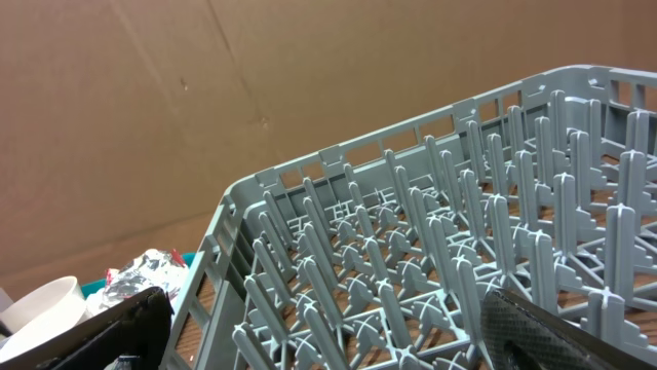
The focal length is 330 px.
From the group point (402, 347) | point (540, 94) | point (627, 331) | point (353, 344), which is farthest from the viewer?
point (540, 94)

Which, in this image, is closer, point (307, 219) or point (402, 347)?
point (402, 347)

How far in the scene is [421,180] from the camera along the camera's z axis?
454mm

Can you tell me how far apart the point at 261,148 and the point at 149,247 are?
343 mm

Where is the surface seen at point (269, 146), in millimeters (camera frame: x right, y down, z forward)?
(-102, -68, 609)

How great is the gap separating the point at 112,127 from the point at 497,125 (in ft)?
2.096

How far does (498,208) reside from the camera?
25.8cm

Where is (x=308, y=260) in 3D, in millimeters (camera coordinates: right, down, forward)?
(-14, 61, 264)

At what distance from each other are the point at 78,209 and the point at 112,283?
0.346 metres

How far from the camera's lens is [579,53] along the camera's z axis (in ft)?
1.750

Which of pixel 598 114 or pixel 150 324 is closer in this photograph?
pixel 150 324

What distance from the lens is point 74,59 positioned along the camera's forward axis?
55.5 cm

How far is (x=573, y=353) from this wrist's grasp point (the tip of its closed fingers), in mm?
57

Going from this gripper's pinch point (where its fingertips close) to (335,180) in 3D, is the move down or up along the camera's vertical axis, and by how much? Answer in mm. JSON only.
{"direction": "up", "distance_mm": 39}

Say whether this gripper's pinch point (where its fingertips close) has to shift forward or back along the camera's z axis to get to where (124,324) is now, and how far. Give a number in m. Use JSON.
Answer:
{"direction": "back", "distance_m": 0.021}

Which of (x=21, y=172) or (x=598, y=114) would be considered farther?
(x=21, y=172)

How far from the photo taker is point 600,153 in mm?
377

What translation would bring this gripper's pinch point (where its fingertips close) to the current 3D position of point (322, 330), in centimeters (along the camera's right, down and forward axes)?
(-0.2, 6.4, 13.0)

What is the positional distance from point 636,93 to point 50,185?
0.931 m

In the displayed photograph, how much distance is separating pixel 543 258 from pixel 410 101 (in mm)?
403

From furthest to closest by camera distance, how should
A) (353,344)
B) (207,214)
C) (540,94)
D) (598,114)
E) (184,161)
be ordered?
(207,214)
(184,161)
(540,94)
(598,114)
(353,344)

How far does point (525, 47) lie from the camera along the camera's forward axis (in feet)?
1.743

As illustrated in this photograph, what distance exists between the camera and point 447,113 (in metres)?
0.435

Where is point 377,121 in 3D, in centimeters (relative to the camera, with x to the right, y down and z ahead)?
(9.1, -10.8, 58.6)

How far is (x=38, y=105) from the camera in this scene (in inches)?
23.20

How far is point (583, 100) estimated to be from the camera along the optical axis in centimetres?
40.5

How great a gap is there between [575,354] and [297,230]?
0.409 m
